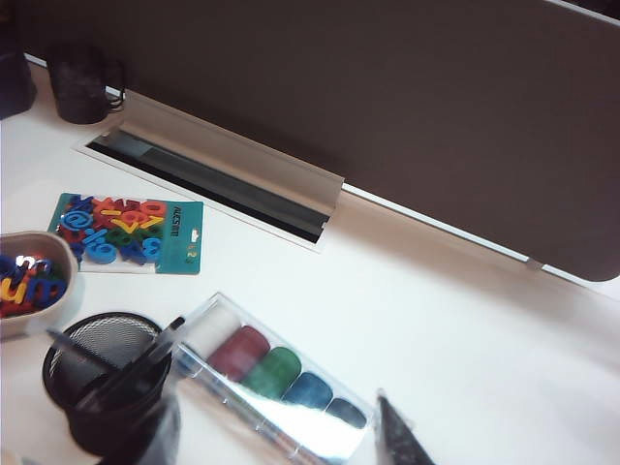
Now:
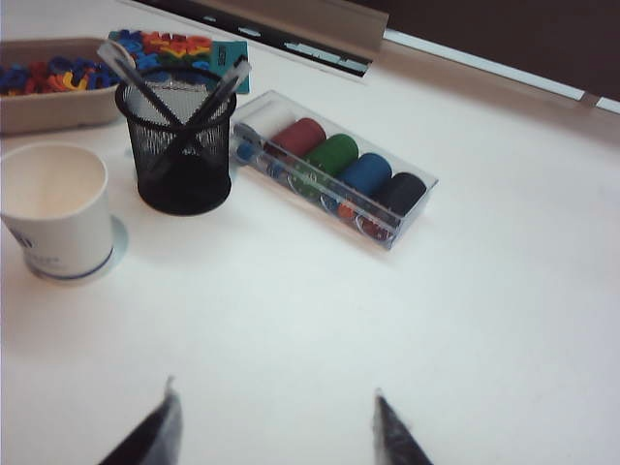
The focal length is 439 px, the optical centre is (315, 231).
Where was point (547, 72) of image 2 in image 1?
[494, 238]
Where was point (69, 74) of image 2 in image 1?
[7, 280]
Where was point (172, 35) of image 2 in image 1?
[126, 201]
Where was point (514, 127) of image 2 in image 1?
[460, 303]
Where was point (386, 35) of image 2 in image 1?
[343, 188]
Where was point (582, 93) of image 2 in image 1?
[527, 258]
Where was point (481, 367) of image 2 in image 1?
out of view
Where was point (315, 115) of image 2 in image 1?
[259, 325]
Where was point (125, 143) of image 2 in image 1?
hidden
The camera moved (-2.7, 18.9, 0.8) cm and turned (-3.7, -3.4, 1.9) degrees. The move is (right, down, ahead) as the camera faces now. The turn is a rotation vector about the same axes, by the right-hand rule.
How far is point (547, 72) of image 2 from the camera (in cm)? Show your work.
Same point in image 1: (494, 238)
Lens distortion: small
Without the rotation = (494, 238) rotated by (3.7, 3.4, -1.9) degrees = (525, 203)
Disparity in y = 203 − 72 = 131 px
Pixels from centre = 203 − 231 = -28 px
Depth = (focal length × move down − pixels from centre × move ahead) ÷ disparity = (439 × 18.9 − (-28) × 0.8) ÷ 131 = (8297.1 − (-22.4)) ÷ 131 = 8319.5 ÷ 131 = 63.5 cm
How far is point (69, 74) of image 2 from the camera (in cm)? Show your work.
Same point in image 1: (7, 280)
Lens distortion: small
Without the rotation = (7, 280) rotated by (3.7, 3.4, -1.9) degrees = (47, 259)
Disparity in y = 259 − 74 = 185 px
Pixels from centre = 259 − 231 = 28 px
Depth = (focal length × move down − pixels from centre × move ahead) ÷ disparity = (439 × 18.9 − 28 × 0.8) ÷ 185 = (8297.1 − 22.4) ÷ 185 = 8274.7 ÷ 185 = 44.7 cm
